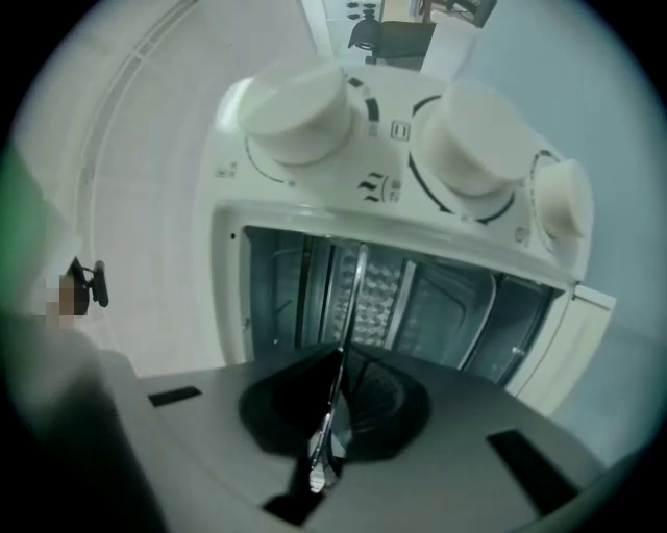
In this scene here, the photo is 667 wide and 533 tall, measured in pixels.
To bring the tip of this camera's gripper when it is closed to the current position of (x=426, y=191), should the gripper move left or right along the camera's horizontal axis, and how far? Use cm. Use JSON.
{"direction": "right", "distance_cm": 3.8}

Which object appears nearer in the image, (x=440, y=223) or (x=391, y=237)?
(x=440, y=223)

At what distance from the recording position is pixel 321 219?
61mm

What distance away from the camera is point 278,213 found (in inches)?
2.39

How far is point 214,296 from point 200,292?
11mm

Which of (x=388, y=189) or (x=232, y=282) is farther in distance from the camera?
(x=232, y=282)

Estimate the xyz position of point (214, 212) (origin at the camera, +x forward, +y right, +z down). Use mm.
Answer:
(60, -59, -24)

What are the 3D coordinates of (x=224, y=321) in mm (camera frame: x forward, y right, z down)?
(74, -65, 32)

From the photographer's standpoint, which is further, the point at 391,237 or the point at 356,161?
the point at 391,237

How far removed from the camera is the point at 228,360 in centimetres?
8.1

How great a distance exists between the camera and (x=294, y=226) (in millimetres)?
74

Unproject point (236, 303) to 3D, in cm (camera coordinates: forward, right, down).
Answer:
(7.5, -5.7, 2.1)

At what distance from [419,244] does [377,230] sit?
2.3cm

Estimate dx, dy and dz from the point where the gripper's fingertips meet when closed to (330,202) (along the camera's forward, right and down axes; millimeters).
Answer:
(-52, 4, -76)

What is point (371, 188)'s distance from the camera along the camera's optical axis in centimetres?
5.2

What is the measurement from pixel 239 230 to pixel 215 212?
0.014 m

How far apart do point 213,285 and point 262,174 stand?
0.196 feet

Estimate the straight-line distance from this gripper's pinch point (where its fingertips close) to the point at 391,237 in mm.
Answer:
81

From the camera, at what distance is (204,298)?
0.229ft

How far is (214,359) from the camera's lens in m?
0.079

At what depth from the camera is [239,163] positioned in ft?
0.177

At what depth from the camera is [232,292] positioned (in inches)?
2.90

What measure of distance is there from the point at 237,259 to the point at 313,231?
4.1cm

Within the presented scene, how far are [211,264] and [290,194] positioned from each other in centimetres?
5.4
